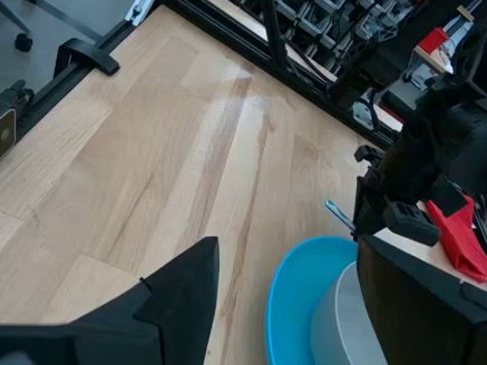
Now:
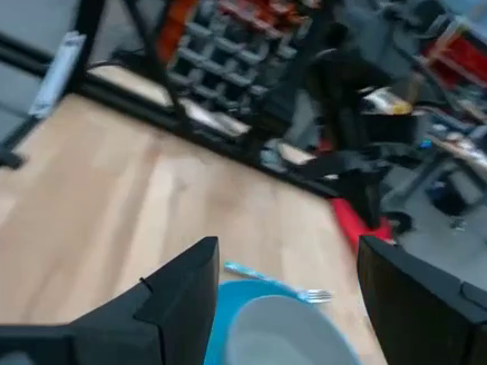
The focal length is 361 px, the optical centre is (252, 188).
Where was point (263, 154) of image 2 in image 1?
[355, 106]
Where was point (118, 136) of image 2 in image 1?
[209, 60]
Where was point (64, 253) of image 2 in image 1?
[156, 174]
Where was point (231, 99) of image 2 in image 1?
[298, 46]
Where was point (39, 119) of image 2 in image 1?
[134, 26]
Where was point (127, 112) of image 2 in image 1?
[218, 36]
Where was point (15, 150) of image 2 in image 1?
[110, 54]
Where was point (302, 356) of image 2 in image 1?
hidden
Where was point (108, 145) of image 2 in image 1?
[199, 67]
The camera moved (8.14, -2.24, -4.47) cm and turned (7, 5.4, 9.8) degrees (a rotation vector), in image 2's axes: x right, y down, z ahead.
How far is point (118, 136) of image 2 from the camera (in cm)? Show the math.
In image 1: (209, 60)
Lens distortion: small
Corrected for the turn = (209, 60) rotated by (-7, -5.4, -9.8) degrees = (159, 118)
Shift in x = 159 - 118 = 41 px
Pixels from centre = 159 - 252 = -93 px
Depth = (focal length * move right - pixels from centre * move ahead) / shift = (361 * 8.14 - (-93) * (-4.47)) / 41 = (2938.54 - 415.71) / 41 = 2522.83 / 41 = 61.5 cm
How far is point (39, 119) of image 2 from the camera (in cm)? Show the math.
In image 1: (134, 26)
Lens distortion: small
Corrected for the turn = (134, 26) rotated by (-7, -5.4, -9.8) degrees = (79, 96)
Shift in x = 79 - 39 = 40 px
Pixels from centre = 79 - 252 = -173 px
Depth = (focal length * move right - pixels from centre * move ahead) / shift = (361 * 8.14 - (-173) * (-4.47)) / 40 = (2938.54 - 773.31) / 40 = 2165.23 / 40 = 54.1 cm
